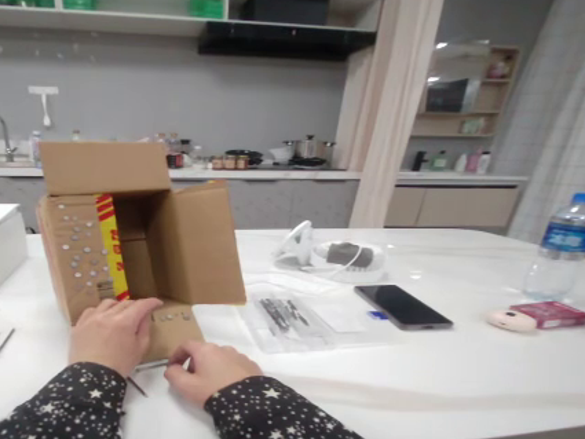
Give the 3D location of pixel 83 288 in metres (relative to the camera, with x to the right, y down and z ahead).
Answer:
(-0.243, 0.107, 0.463)

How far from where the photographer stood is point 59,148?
463mm

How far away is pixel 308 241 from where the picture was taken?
2.875 feet

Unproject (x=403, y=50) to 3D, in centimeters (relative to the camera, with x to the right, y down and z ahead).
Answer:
(50.6, -107.3, 241.4)

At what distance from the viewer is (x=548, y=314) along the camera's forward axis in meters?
0.707

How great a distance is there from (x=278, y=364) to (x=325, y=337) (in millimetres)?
103

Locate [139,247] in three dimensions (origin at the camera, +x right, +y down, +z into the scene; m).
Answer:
(-0.242, 0.058, 0.653)

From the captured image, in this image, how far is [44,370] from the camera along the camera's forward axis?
0.420m

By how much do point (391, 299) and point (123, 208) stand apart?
474 mm

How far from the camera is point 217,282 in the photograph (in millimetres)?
507

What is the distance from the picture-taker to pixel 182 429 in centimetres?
34.8

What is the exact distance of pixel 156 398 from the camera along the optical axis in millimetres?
387

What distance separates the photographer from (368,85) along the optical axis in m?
2.690

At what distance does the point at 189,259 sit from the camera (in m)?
0.527

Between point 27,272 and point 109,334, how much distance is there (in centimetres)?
48.1
